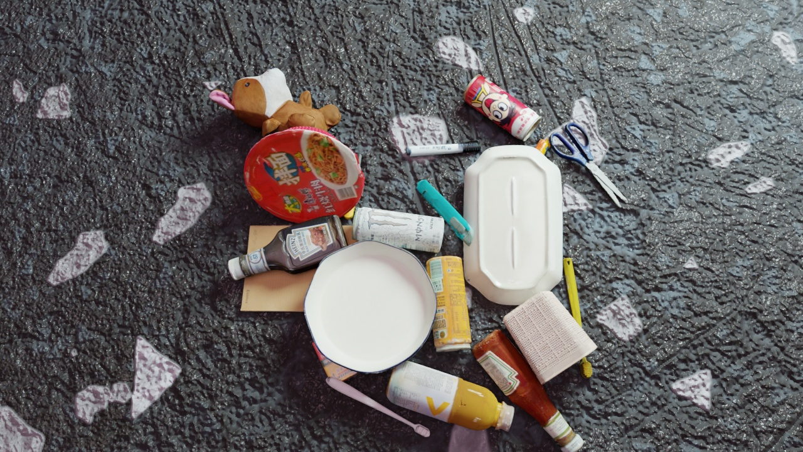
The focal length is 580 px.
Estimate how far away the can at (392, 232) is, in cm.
94.5
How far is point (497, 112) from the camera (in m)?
0.971
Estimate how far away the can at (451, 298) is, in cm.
91.1
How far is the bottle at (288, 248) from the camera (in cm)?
95.1
